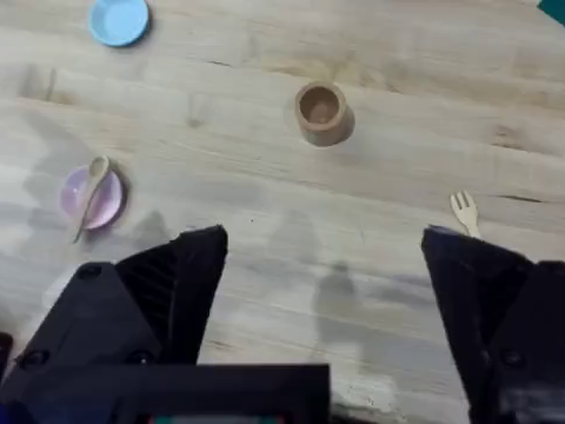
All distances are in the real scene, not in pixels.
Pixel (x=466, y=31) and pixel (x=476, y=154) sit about 16 cm from each other.
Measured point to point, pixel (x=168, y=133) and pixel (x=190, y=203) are 9 cm apart.
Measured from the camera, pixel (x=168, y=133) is 56 cm away.
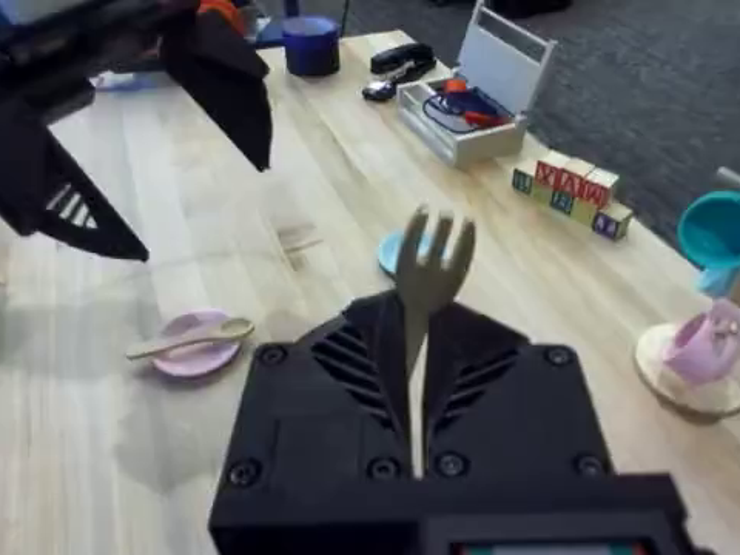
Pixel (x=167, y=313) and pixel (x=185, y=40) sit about 29 cm from each other.
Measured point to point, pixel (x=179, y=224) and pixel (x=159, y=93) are 35 cm apart.
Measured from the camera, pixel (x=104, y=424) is 48 cm away.
